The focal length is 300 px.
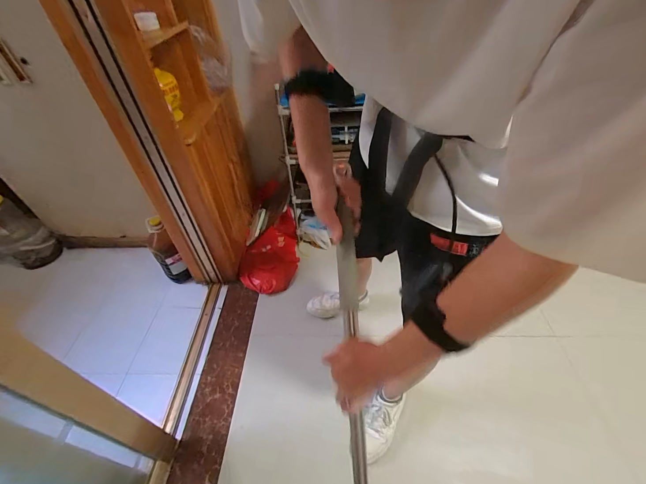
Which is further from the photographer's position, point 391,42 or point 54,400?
point 54,400

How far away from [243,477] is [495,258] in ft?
3.424

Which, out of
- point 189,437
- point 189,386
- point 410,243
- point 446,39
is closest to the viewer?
point 446,39

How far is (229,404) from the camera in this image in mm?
1035

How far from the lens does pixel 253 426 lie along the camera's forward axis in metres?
1.033

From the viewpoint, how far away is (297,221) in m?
1.502

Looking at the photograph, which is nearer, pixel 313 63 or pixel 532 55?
pixel 532 55

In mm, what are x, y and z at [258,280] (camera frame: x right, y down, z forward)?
(-299, 176, 1381)

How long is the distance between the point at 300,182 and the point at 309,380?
2.774 ft

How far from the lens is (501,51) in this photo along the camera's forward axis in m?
0.185

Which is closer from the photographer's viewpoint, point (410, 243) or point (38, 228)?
point (410, 243)

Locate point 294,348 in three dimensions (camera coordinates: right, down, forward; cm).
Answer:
(-12.2, 46.3, 129.9)

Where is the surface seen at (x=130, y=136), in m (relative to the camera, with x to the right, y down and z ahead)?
(-0.548, -0.301, 0.852)

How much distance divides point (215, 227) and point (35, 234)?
3.103ft

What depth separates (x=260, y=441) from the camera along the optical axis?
1.016m

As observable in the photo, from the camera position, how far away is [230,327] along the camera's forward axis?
124.4 centimetres

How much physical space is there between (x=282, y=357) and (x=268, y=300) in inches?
10.09

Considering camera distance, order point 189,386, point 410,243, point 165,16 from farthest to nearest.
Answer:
point 189,386, point 165,16, point 410,243

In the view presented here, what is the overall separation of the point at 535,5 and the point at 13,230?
1.857 metres

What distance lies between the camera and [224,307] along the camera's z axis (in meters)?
1.305

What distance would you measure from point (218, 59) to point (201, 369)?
1.129 meters

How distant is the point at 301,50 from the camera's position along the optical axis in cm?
43.5

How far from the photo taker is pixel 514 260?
0.937 ft
